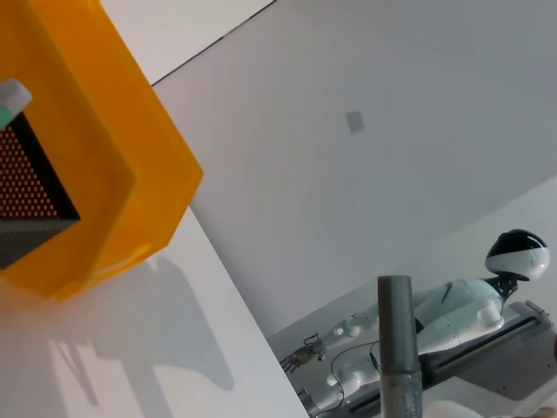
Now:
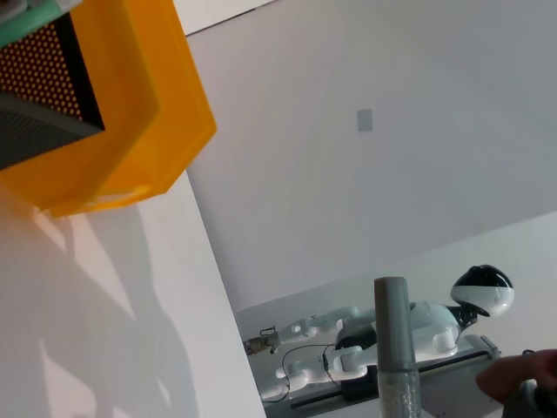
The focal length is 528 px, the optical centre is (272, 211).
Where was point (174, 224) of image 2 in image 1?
[188, 266]
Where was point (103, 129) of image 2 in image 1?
[78, 219]
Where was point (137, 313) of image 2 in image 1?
[166, 368]
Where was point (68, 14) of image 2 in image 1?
[21, 114]
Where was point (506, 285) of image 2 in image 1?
[539, 245]
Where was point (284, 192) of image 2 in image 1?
[290, 209]
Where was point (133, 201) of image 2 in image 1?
[138, 261]
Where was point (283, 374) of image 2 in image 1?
[334, 381]
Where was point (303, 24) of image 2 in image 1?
[274, 42]
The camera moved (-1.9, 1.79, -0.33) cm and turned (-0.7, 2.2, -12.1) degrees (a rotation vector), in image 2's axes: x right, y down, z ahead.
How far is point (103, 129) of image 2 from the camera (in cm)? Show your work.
Same point in image 1: (78, 219)
Lens distortion: small
Without the rotation = (78, 219) rotated by (0.7, -2.2, 12.1) degrees = (58, 169)
Parallax in x = 58 − 103 = -45 px
Pixels from centre = 58 − 272 = -214 px
Depth = (focal length × move right − pixels from centre × move ahead) / parallax = (528 × (-1.9) − (-214) × (-0.33)) / (-45) = (-1003.2 − 70.62) / (-45) = -1073.82 / (-45) = 23.9 cm
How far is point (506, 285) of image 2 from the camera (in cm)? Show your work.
Same point in image 1: (539, 245)
Lens distortion: small
Without the rotation = (539, 245) rotated by (0.7, -2.2, 12.1) degrees = (502, 290)
Parallax in y = 290 − 285 = 5 px, too small to triangulate
Depth ≈ 197.0 cm
